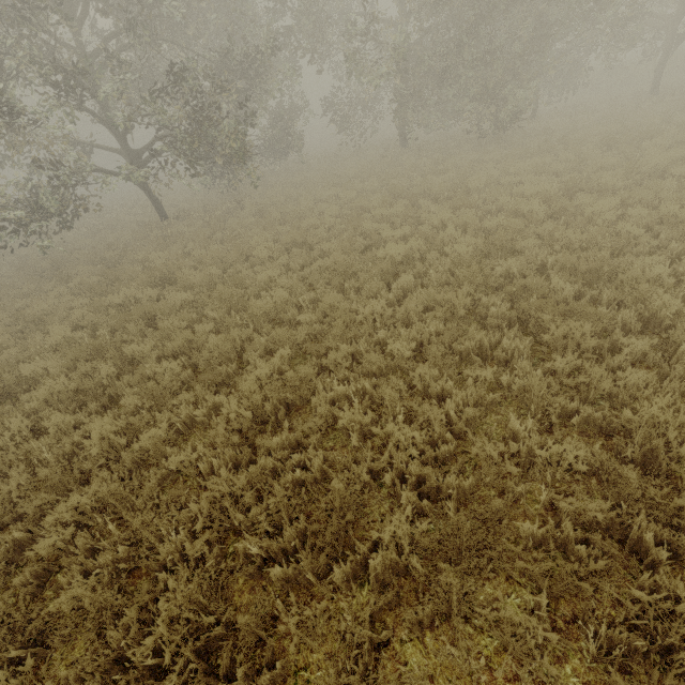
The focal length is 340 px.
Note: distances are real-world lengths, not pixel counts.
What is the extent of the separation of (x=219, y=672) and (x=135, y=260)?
1349cm

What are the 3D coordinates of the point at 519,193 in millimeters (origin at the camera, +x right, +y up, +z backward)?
(4966, 4186, -9602)

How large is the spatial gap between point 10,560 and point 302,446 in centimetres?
345

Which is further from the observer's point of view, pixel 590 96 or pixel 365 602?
pixel 590 96

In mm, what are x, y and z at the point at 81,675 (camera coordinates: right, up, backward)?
(-2094, -2679, -2752)

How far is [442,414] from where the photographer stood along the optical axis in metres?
3.82

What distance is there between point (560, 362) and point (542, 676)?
10.3 ft

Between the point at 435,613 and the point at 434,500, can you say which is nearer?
the point at 435,613

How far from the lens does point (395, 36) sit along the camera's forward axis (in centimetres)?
1252

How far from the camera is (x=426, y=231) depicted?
9.10 meters

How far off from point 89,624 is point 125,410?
303 centimetres

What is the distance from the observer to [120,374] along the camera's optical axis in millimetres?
6496

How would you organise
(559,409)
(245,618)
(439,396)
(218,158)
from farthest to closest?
(218,158) > (439,396) > (559,409) > (245,618)

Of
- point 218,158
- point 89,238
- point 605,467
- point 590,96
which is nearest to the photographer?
point 605,467

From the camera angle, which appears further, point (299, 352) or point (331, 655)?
point (299, 352)

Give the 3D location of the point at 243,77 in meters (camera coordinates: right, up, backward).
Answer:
(-4.16, 11.14, -14.40)

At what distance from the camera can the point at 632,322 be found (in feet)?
15.6

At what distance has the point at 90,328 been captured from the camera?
8250 mm

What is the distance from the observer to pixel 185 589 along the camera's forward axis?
2.71 m

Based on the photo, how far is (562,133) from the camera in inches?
614

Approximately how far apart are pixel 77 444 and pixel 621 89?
114 feet

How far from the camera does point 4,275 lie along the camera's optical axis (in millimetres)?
15312
